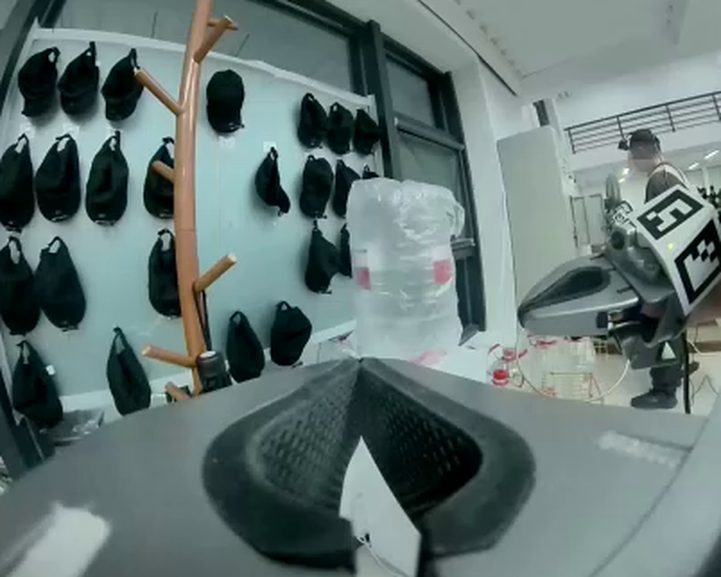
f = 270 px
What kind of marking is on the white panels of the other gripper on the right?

They have black-and-white square markers printed on them.

Who's closer to the camera, the spot at (214, 371) or pixel (598, 224)? Answer in JSON.

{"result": "spot at (214, 371)"}

camera to the stand at (189, 181) distance pls
Measure in feet. Answer in JSON.

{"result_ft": 1}

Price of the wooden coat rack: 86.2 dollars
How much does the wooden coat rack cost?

86.2 dollars

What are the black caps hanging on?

A pale wall panel

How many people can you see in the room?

One person

